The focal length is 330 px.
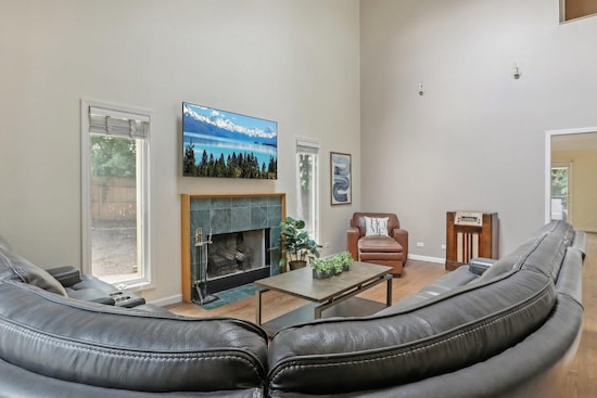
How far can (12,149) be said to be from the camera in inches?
105

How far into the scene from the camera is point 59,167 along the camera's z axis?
289 centimetres

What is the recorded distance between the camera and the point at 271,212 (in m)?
4.62

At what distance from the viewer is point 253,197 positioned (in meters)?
4.38

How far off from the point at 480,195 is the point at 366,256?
82.8 inches

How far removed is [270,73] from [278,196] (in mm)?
1759

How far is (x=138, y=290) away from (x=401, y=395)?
334 centimetres

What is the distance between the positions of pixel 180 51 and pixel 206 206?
1.73 m

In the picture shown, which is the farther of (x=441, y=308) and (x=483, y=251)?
(x=483, y=251)

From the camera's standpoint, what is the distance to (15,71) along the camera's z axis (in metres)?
2.67

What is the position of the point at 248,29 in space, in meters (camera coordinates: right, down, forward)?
(-0.65, -2.23, 4.36)

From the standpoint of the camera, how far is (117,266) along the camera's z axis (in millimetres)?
3359

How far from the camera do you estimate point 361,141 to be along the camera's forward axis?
21.0 ft

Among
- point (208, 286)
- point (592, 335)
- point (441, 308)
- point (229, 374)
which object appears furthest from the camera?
point (208, 286)

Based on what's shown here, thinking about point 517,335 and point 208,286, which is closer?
point 517,335

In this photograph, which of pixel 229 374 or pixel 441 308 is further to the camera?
pixel 441 308

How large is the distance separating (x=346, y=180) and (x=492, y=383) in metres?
5.50

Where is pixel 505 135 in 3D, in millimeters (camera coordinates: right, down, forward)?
(3119, -966, 4781)

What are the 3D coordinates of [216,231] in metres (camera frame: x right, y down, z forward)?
(-0.96, 0.38, 3.98)

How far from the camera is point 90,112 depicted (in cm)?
303

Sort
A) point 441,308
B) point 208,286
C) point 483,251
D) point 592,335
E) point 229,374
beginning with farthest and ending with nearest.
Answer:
1. point 483,251
2. point 208,286
3. point 592,335
4. point 441,308
5. point 229,374

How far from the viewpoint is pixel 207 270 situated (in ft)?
13.2

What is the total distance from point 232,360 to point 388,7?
6755 mm
